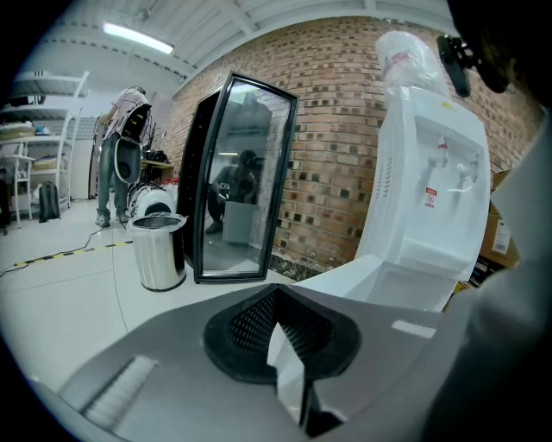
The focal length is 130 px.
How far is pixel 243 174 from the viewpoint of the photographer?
22.09 inches

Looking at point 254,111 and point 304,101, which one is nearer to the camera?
point 254,111

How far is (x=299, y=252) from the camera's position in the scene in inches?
30.08

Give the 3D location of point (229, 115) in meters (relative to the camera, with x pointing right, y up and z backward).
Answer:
(-0.199, 0.458, -0.462)

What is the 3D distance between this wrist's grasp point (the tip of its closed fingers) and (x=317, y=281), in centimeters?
6.0

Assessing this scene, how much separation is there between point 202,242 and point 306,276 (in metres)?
0.607

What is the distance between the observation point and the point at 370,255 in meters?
0.258

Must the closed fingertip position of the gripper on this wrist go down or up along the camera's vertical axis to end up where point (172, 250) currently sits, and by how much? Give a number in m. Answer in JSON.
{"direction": "down", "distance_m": 0.087}

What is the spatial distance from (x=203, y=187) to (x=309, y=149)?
590 mm

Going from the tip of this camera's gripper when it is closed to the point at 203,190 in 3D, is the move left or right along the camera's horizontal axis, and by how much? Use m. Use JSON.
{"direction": "left", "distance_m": 0.300}

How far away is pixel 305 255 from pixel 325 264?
12.6 cm

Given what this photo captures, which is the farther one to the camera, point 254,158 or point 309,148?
point 309,148

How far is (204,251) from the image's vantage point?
1.830ft

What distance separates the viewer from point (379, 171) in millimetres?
379

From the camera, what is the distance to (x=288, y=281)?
2.437 ft

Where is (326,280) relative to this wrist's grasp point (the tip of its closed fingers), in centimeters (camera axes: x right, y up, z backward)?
(5.6, -2.3, -3.8)

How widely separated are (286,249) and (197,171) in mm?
745

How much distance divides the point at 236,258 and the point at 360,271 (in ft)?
1.931

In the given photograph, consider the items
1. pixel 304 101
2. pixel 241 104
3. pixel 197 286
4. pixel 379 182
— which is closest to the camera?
pixel 379 182

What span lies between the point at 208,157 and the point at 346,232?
0.734 m

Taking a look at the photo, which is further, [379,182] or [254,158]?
[254,158]

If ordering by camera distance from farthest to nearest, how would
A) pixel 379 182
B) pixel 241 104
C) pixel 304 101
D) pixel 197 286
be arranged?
pixel 304 101 → pixel 197 286 → pixel 241 104 → pixel 379 182

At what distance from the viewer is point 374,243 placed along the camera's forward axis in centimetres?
30.5

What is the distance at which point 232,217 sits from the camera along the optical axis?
0.586 meters

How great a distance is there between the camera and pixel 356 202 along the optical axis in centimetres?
59.0

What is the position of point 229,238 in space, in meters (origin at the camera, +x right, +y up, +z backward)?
(-0.220, -0.093, -0.605)

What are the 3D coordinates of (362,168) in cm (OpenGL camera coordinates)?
(44.0, 25.6, -55.7)
